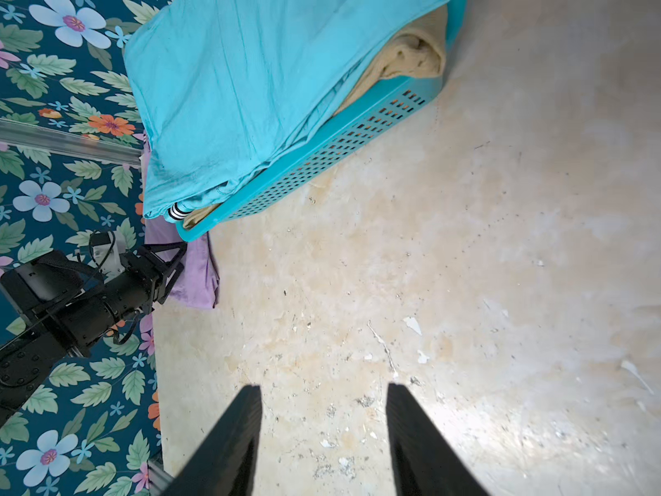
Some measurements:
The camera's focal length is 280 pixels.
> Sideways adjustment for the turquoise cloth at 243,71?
5.7 cm to the left.
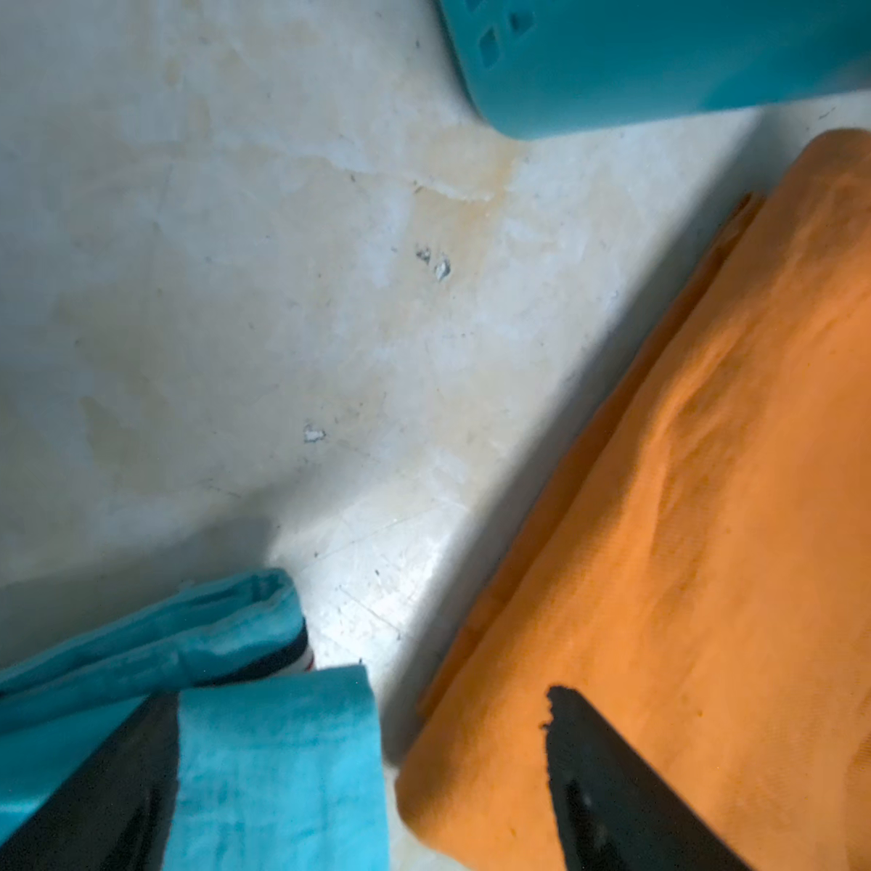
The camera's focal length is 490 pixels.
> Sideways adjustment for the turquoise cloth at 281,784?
2.1 cm to the left.
